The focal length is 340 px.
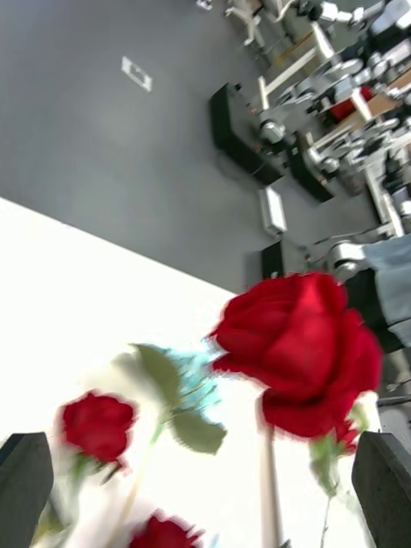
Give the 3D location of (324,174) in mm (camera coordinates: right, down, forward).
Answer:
(1318, -1113, 3795)

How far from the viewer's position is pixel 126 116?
191.3cm

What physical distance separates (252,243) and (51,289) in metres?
2.081

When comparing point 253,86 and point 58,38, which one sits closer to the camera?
point 58,38

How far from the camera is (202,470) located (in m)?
0.493

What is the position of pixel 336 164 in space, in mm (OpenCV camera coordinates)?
(1424, -1194, 3711)

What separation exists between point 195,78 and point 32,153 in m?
1.888

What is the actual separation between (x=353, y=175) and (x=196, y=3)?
2973 millimetres

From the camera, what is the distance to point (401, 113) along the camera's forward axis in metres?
3.285

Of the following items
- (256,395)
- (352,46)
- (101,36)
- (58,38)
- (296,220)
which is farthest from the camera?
(296,220)

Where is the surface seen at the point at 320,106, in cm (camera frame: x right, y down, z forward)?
(85.1, -124.4, 251.1)

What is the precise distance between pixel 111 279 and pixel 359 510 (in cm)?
67.4

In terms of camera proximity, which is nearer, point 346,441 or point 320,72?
point 346,441

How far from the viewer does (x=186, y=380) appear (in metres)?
0.469

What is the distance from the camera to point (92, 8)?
2080mm

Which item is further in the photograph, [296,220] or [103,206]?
[296,220]

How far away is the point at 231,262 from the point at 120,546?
1.827 metres

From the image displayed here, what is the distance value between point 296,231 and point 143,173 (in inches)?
65.83

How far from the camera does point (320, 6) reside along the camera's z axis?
2.286 m

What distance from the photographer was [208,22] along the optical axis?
348.9 centimetres

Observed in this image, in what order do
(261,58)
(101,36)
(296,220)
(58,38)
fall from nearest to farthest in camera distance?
1. (58,38)
2. (101,36)
3. (296,220)
4. (261,58)

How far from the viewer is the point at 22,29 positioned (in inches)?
61.84

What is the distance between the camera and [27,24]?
1612mm
